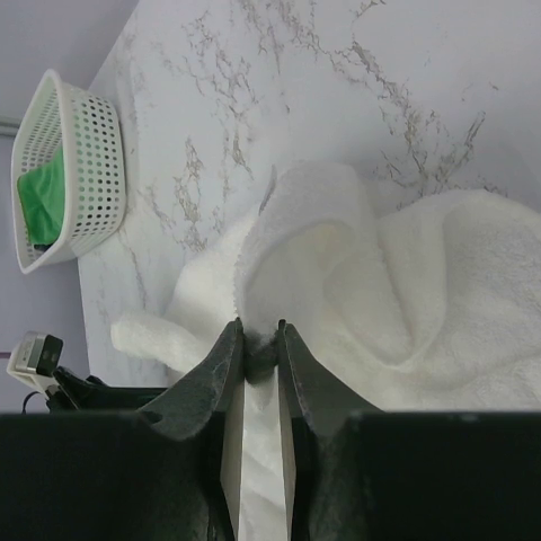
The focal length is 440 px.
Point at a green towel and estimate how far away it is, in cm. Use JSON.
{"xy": [40, 186], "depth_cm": 75.8}
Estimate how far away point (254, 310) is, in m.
0.143
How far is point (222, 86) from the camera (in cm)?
42.0
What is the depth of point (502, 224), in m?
0.222
